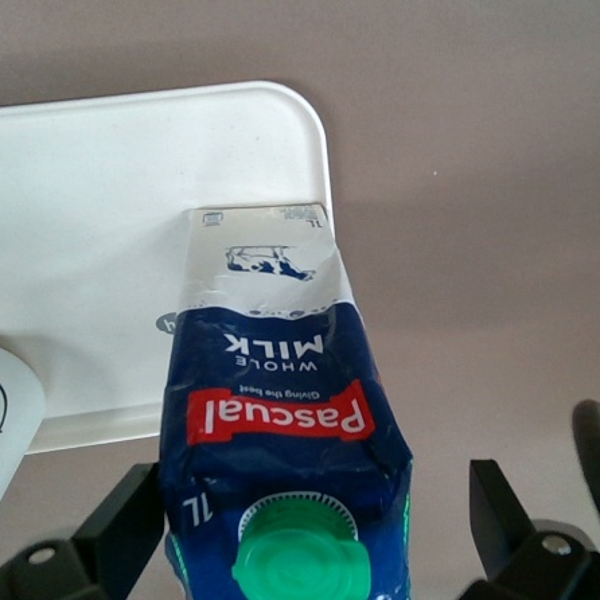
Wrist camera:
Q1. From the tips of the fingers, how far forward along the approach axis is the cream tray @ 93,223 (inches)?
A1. Estimated 5.5 in.

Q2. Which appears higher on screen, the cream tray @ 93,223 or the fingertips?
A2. The cream tray @ 93,223 is higher in the 2D image.

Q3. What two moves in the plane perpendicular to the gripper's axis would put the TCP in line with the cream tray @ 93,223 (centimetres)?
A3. Move 13.3 cm left and 7.5 cm up.

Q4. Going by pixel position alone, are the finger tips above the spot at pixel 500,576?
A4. Yes.

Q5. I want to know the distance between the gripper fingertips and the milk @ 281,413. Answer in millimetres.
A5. 26 mm.

